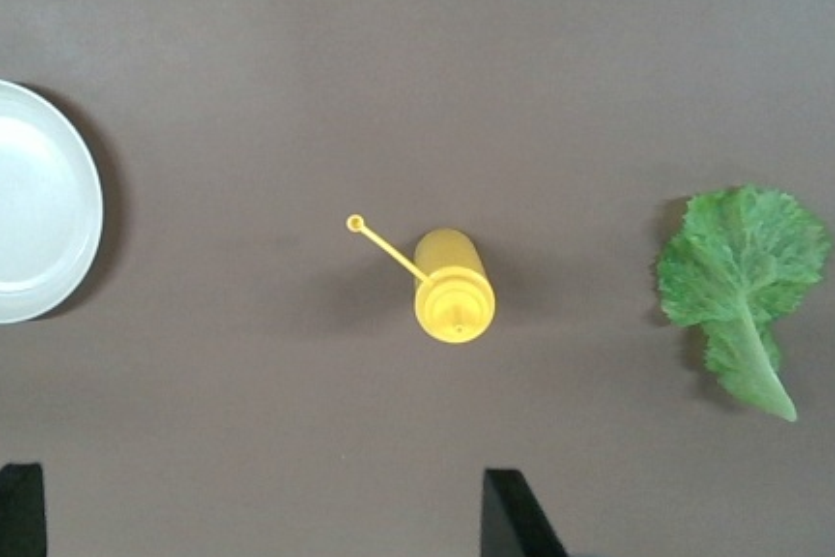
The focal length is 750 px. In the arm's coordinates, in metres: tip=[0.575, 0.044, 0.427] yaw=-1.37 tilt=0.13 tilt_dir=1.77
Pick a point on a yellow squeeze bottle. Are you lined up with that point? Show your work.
Yellow squeeze bottle: at (455, 298)
Going straight down, the gripper lands at: (372, 226)
Error right in the picture ≈ 0.056 m
Error up in the picture ≈ -0.023 m
Picture right, in the arm's axes = (cos(yaw), sin(yaw)) = (cos(-1.37), sin(-1.37)) = (0.199, -0.980)
Picture up, in the arm's axes = (-sin(yaw), cos(yaw)) = (0.980, 0.199)
Move = error right × picture right + error up × picture up = 0.056 × (0.199, -0.980) + (-0.023) × (0.980, 0.199) = (-0.011, -0.059) m
New position = tip + move = (0.575, 0.044) + (-0.011, -0.059) = (0.564, -0.015) m
Length of the move = √((-0.011)² + (-0.059)²) = 0.060 m
Lined up (within 0.02 m)? 0.060 ≥ 0.02, so no
